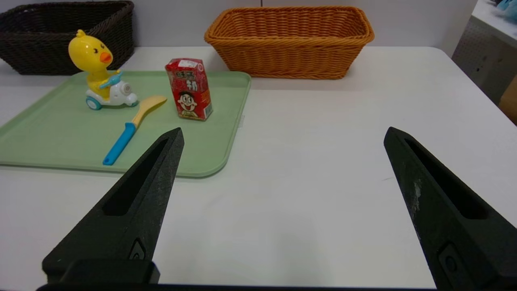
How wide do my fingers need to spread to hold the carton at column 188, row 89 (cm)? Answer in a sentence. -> In reality, the carton at column 188, row 89 is 5.9 centimetres wide.
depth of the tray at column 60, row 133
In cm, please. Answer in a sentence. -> From the lens, the tray at column 60, row 133 is about 41.1 centimetres away.
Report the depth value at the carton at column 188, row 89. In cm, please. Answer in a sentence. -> The camera is separated from the carton at column 188, row 89 by 38.3 centimetres.
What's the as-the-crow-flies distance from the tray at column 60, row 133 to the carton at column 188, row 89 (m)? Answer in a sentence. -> The vector from the tray at column 60, row 133 to the carton at column 188, row 89 has a length of 0.223 metres.
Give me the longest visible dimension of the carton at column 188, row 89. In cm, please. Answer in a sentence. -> In the real world, the longest dimension of the carton at column 188, row 89 is about 9.3 centimetres.
